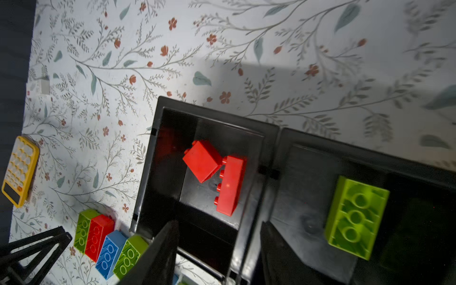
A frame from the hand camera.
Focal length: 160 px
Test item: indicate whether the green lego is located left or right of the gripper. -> right
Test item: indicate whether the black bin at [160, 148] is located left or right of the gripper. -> left
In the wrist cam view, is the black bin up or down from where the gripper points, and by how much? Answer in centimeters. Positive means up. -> 0.4
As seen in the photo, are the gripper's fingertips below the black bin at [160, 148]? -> yes
